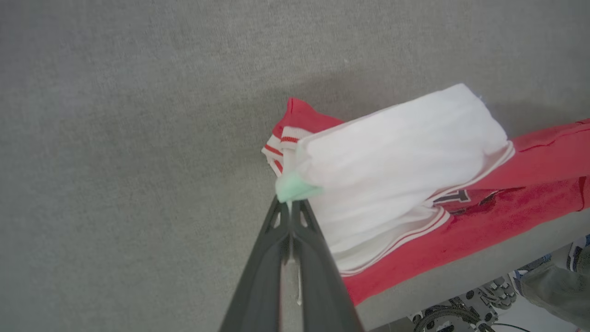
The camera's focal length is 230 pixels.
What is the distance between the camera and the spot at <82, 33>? ~6.5 in.
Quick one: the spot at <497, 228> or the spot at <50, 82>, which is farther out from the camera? The spot at <497, 228>.
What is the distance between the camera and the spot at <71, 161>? ~6.7 in.
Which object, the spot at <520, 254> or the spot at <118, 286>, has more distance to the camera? The spot at <520, 254>.
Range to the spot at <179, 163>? ~7.1 in.
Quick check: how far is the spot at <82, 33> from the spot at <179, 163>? ~4.9 in.
